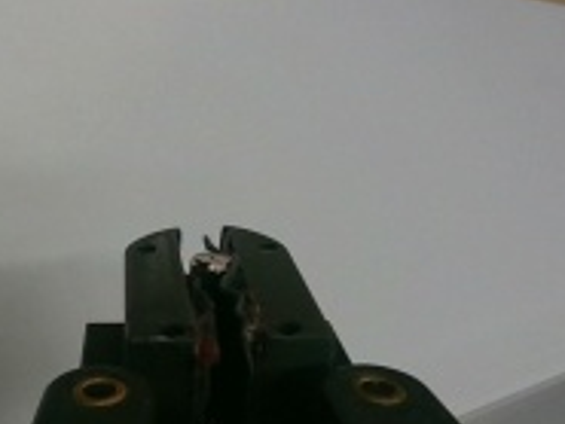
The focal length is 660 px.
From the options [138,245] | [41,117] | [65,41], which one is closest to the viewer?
[138,245]

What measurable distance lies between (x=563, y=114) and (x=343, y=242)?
0.639 feet

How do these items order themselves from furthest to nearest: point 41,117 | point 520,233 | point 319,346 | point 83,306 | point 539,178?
point 539,178 > point 520,233 > point 41,117 > point 83,306 > point 319,346

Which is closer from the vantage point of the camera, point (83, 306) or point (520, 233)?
point (83, 306)

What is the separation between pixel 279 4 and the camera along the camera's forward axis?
10.15 inches

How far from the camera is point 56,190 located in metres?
0.151

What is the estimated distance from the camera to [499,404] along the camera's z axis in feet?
0.668

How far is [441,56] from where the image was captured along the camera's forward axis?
12.28 inches

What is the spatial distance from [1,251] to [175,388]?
0.075m

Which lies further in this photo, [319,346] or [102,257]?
[102,257]

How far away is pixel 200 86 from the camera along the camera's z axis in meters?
0.205

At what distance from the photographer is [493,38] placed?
1.167ft

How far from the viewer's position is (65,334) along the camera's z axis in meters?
0.132

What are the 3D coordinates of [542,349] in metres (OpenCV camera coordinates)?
(0.081, 0.045, 0.233)

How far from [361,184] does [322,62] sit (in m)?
0.054

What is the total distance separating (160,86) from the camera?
0.194 metres

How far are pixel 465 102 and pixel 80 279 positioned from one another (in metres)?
0.205

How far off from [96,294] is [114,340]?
59mm

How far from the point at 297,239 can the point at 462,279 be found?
0.065 metres

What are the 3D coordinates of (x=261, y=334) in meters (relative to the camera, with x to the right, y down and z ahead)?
(-0.003, 0.015, 0.080)

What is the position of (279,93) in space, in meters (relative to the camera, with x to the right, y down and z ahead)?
(-0.002, -0.039, 0.227)

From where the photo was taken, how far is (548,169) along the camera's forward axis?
0.310 meters

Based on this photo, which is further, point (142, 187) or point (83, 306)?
point (142, 187)
